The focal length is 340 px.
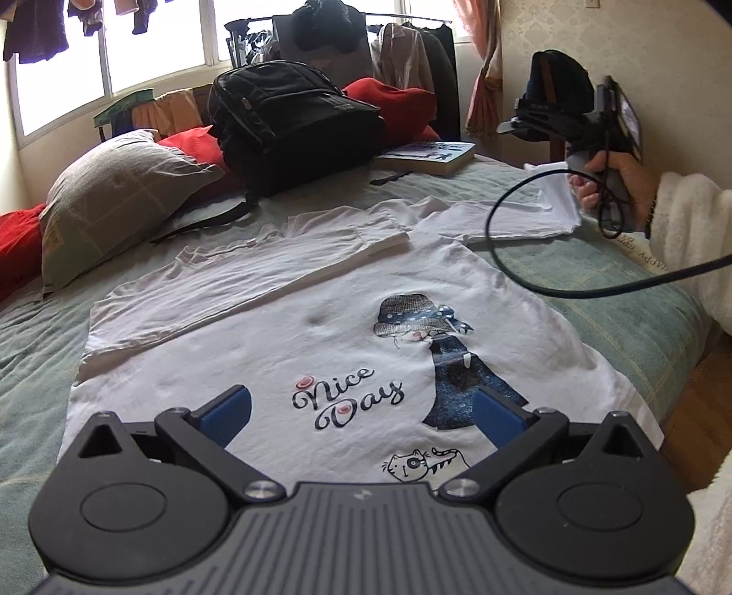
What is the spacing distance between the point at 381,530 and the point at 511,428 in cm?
7.1

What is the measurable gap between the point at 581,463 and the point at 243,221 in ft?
1.94

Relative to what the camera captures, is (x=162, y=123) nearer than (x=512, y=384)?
No

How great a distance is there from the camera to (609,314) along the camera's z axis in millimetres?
282

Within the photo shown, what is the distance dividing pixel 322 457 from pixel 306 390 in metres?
0.06

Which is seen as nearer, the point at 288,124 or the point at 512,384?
the point at 512,384

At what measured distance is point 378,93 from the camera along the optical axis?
0.88 metres

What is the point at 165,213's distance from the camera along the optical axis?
58.1cm

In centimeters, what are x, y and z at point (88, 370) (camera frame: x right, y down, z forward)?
(-28.3, 6.4, 26.5)

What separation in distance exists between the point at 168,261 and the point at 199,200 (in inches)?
9.83

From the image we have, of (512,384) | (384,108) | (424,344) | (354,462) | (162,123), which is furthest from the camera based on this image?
(162,123)

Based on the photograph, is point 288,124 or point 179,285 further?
point 288,124

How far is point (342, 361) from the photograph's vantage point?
26.4cm

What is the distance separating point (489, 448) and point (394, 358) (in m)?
0.10

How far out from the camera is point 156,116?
1317 millimetres

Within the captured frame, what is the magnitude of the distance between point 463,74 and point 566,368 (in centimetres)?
231.9

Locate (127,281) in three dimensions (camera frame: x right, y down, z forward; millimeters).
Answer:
(-366, -43, 441)

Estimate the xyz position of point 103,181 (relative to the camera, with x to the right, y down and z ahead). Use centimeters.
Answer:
(-54.6, -26.9, 52.7)

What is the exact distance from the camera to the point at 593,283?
0.33m

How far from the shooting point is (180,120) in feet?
4.55

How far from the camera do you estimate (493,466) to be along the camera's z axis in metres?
0.07

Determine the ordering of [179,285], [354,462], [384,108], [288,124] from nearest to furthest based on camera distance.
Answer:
[354,462], [179,285], [288,124], [384,108]

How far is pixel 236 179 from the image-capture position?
2.179 ft
